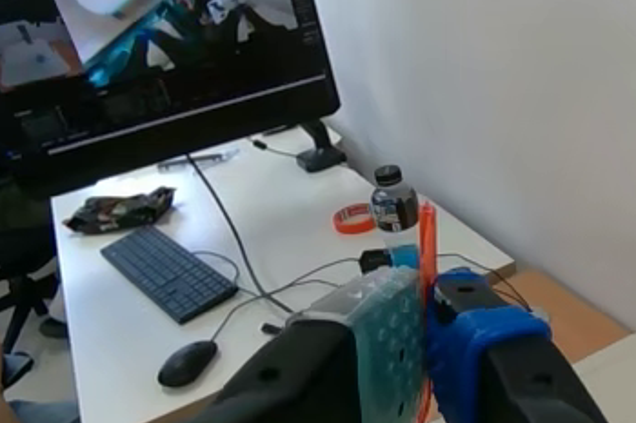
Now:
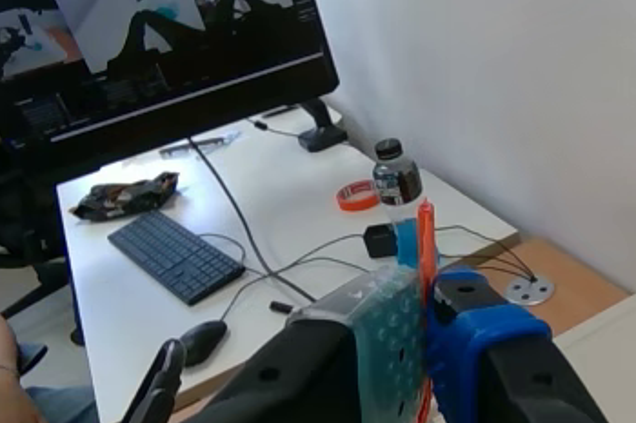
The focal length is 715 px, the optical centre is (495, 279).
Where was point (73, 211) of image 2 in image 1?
[66, 223]
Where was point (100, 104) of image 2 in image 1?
[100, 118]
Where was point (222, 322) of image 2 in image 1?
[213, 342]
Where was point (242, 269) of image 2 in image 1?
[235, 289]
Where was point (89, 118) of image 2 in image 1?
[88, 132]
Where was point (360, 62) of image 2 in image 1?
[362, 85]
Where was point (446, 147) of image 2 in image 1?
[445, 174]
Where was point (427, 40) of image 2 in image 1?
[431, 68]
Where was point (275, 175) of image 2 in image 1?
[272, 194]
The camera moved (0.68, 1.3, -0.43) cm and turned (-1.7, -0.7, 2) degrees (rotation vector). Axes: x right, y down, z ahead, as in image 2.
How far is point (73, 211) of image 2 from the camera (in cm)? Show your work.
Match in image 1: (66, 223)
Lens distortion: too large to triangulate
Estimated depth ≈ 158.7 cm
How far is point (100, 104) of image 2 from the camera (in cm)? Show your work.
Match in image 1: (100, 118)
Lens distortion: small
Without the rotation = (100, 118) rotated by (1.7, 0.7, -2) degrees = (103, 111)
Shift in y = 111 - 104 = 7 px, too small to triangulate
Estimated depth ≈ 129.5 cm
